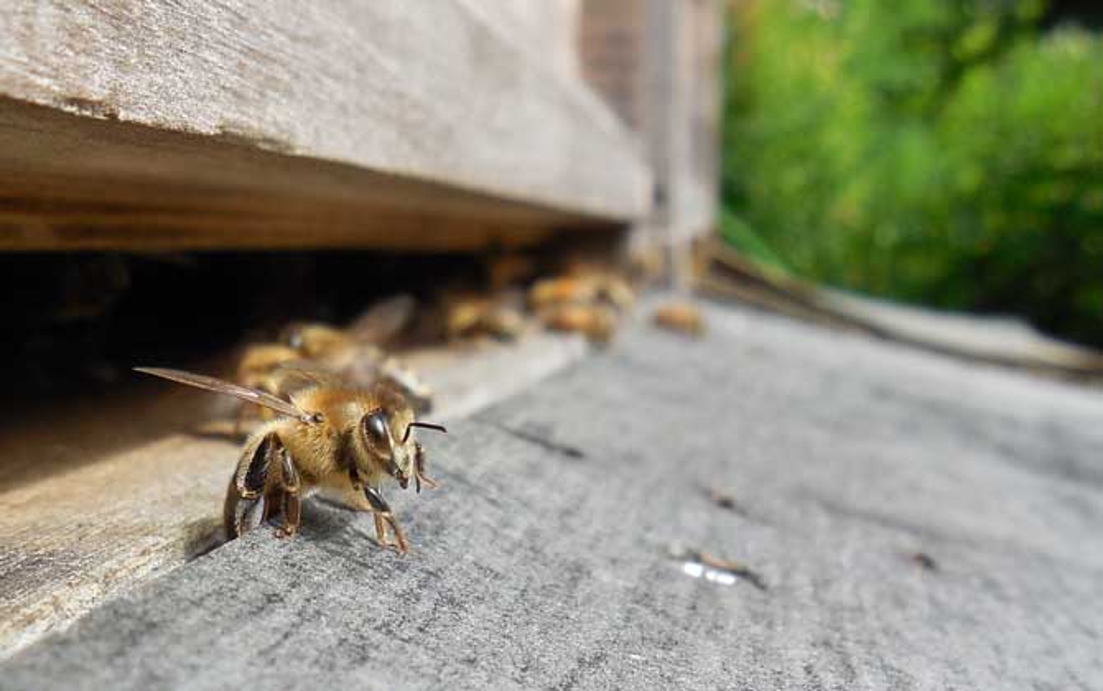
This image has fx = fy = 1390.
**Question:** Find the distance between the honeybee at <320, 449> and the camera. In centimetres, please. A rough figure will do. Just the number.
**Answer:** 6

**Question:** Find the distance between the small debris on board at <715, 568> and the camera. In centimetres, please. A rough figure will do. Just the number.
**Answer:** 6

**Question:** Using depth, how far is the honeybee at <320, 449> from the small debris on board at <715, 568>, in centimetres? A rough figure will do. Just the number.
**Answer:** 2

